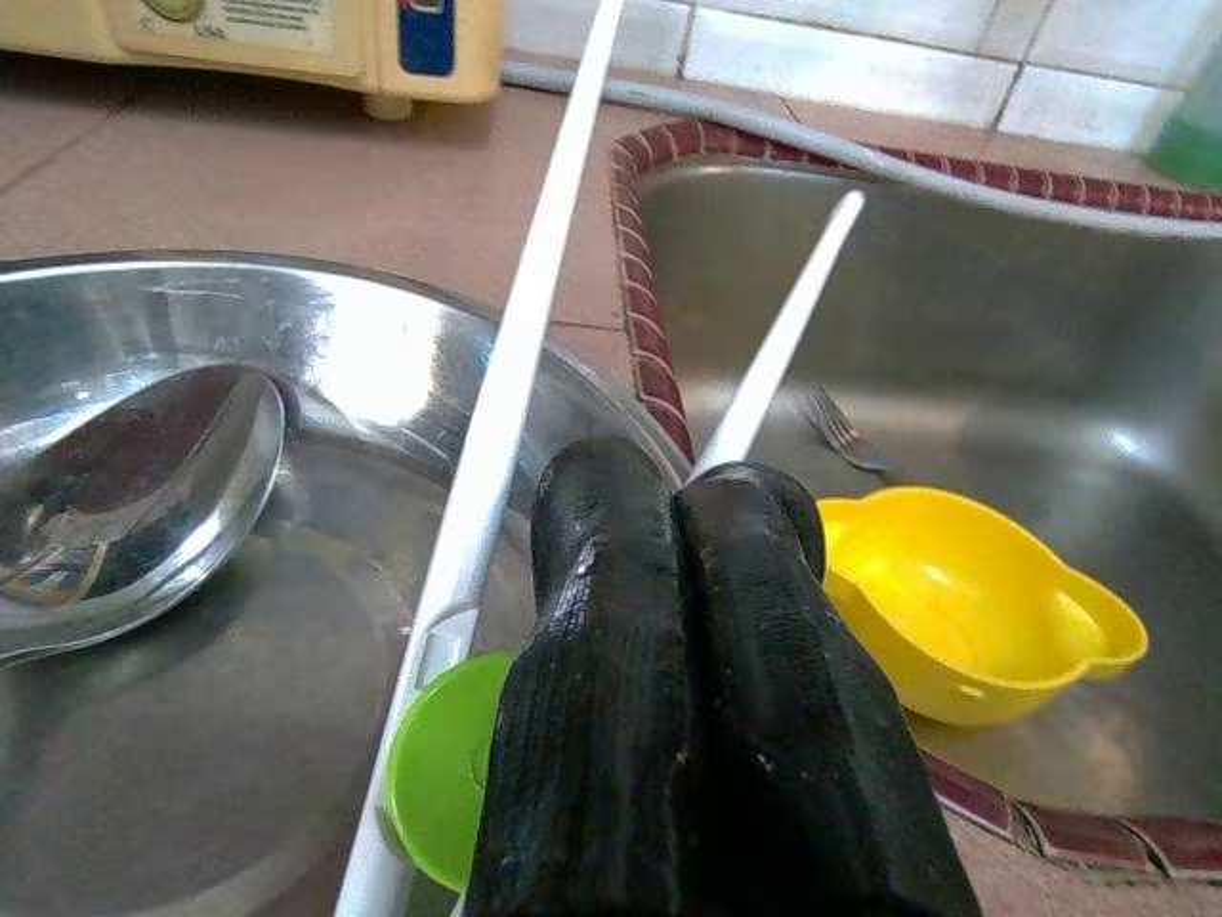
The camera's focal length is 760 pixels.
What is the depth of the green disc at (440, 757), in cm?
7.6
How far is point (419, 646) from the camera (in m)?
0.110
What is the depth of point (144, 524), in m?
0.148
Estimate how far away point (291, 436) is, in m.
0.175
